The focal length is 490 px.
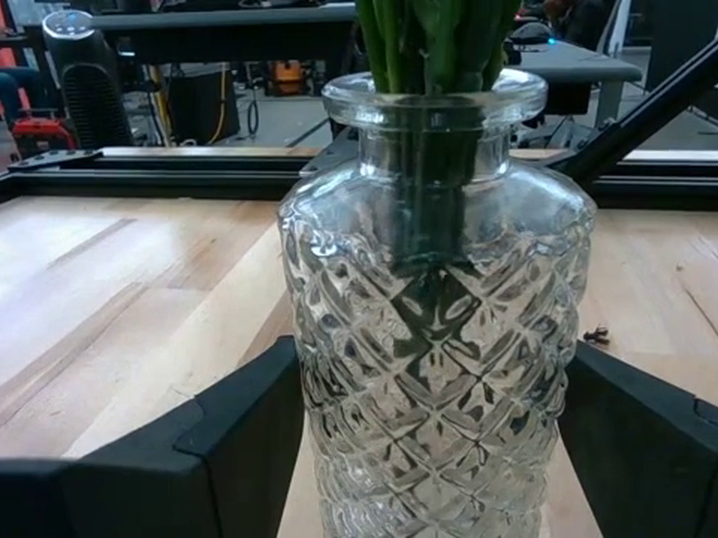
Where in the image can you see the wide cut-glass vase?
(436, 351)

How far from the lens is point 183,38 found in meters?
0.745

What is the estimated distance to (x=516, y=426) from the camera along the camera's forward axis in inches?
3.32

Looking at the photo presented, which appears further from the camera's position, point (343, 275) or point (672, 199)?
point (672, 199)

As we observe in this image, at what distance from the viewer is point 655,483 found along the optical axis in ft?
0.221

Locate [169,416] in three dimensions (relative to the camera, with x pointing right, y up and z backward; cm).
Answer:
(-2.7, -2.1, -7.0)

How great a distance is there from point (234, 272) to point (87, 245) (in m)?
0.130

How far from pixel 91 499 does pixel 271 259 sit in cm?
28.7

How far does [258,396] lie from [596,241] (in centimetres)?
30.1

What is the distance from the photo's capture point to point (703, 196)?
0.357 metres

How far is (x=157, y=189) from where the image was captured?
45.1cm

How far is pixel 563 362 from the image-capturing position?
8.7cm

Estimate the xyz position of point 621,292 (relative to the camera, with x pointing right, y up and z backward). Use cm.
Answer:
(14.7, -1.3, -26.1)

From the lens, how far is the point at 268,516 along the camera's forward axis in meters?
0.081

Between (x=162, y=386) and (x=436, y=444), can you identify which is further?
(x=162, y=386)

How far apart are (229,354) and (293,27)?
592 millimetres

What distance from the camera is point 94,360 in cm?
23.8

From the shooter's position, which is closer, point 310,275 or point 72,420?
point 310,275
